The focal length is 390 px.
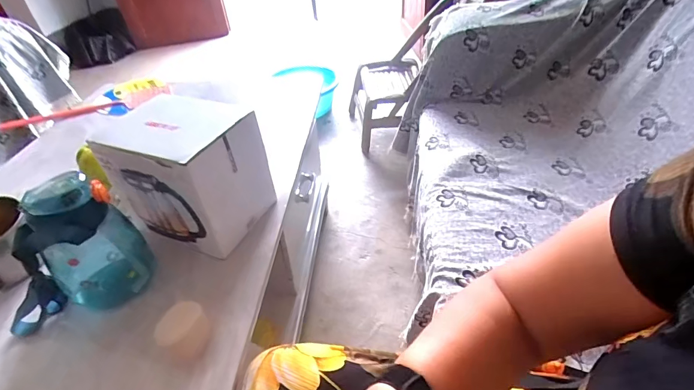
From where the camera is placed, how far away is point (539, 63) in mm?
1068

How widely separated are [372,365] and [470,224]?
38.5 centimetres

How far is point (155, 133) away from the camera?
0.587m

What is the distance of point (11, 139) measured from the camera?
1552 millimetres

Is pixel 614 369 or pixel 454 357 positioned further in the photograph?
pixel 454 357

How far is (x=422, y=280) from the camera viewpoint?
3.287 ft

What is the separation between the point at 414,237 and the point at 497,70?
539 mm

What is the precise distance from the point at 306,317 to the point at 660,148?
0.914 meters

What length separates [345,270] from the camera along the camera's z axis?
1207 millimetres

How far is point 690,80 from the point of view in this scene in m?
0.736

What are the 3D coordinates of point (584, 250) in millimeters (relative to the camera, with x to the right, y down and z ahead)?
(171, 40, 278)

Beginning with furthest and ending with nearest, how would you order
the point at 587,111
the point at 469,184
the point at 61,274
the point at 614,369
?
the point at 587,111
the point at 469,184
the point at 61,274
the point at 614,369

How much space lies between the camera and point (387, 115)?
1623 millimetres

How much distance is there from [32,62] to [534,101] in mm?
2029

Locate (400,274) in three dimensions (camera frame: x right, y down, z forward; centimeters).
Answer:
(16.4, 24.2, 117.4)

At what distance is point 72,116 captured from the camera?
1.117 m

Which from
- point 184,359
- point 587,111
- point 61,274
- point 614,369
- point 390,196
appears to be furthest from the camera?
point 390,196

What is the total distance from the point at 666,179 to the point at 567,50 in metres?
0.952

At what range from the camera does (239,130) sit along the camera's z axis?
1.970 feet

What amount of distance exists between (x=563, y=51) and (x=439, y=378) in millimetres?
1039

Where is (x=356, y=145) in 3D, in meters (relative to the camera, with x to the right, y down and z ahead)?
(0.043, -0.223, 1.751)

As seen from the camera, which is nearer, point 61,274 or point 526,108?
point 61,274

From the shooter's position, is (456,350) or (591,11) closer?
(456,350)
